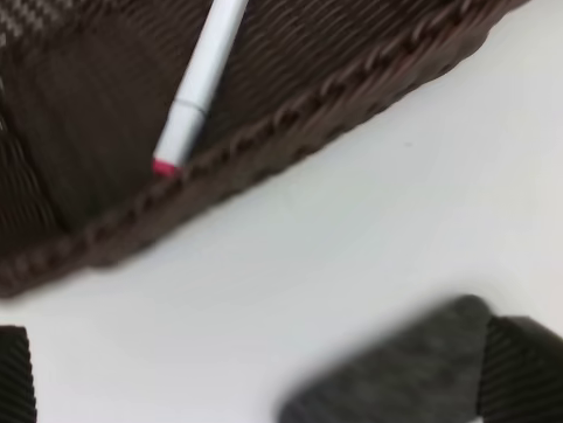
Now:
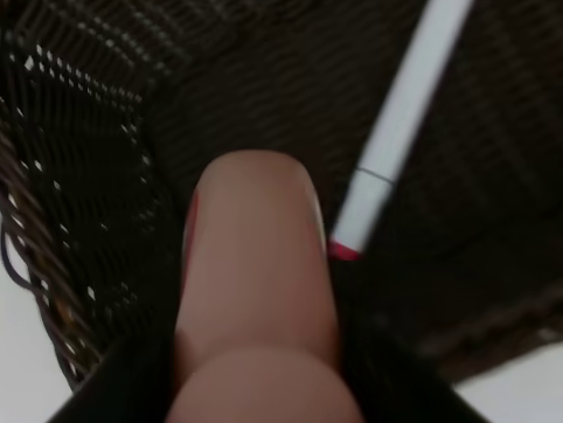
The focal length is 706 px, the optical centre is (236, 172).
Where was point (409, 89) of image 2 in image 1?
[208, 39]
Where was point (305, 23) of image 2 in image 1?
[133, 9]
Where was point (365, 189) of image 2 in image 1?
[179, 117]
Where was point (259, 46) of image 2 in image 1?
[97, 29]
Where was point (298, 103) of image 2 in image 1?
[130, 69]
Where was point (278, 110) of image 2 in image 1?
[114, 76]
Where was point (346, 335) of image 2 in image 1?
on the gripper
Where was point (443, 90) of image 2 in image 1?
[240, 46]
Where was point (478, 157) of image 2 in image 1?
[269, 92]
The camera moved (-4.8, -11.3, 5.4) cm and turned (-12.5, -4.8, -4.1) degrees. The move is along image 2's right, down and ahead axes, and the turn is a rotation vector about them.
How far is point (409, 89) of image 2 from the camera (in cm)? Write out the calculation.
In image 1: (208, 39)
Lens distortion: small
Corrected for the turn = (208, 39) rotated by (12.5, 4.8, 4.1) degrees = (284, -130)
Disparity in y = -130 - 89 = -219 px
Pixels from centre = -130 - 172 = -302 px
Depth = (focal length × move down - pixels from centre × move ahead) / disparity = (706 × (-11.3) - (-302) × 5.4) / (-219) = (-7977.8 - (-1630.8)) / (-219) = -6347 / (-219) = 29.0 cm
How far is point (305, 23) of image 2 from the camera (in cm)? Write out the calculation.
In image 1: (133, 9)
Lens distortion: small
Corrected for the turn = (133, 9) rotated by (12.5, 4.8, 4.1) degrees = (206, -168)
Disparity in y = -168 - 23 = -191 px
Pixels from centre = -168 - 172 = -340 px
Depth = (focal length × move down - pixels from centre × move ahead) / disparity = (706 × (-11.3) - (-340) × 5.4) / (-191) = (-7977.8 - (-1836)) / (-191) = -6141.8 / (-191) = 32.2 cm
